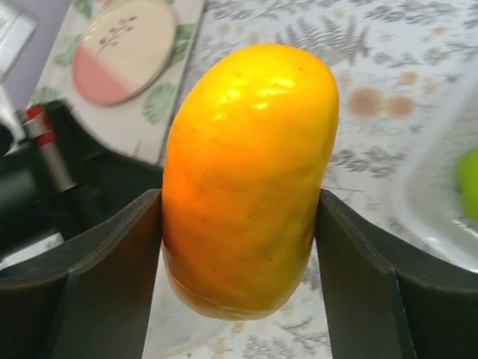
**What distance separates the yellow fruit @ 253,132 from the camera? Reply in plain English.**
The yellow fruit @ 253,132 appears at a camera distance of 0.108m.

**I need the width of the yellow fruit @ 253,132. Reply in plain English.**
The real width of the yellow fruit @ 253,132 is roughly 0.050m.

**Tell me the actual length of the yellow fruit @ 253,132. Reply in plain English.**
Lengthwise, the yellow fruit @ 253,132 comes in at around 0.094m.

